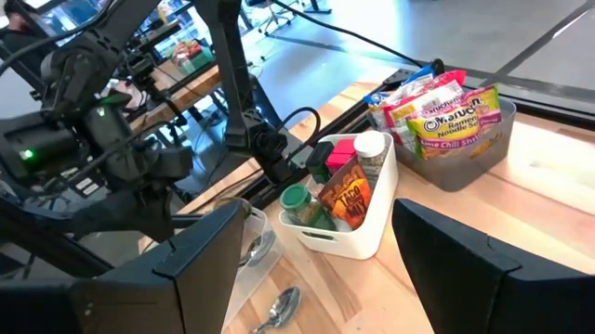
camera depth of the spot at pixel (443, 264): 77 millimeters
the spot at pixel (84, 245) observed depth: 500 millimeters
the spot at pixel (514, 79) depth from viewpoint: 1763 millimeters
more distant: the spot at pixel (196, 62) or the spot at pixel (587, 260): The spot at pixel (196, 62)
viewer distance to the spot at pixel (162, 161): 377 millimeters
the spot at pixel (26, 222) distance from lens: 422 millimeters
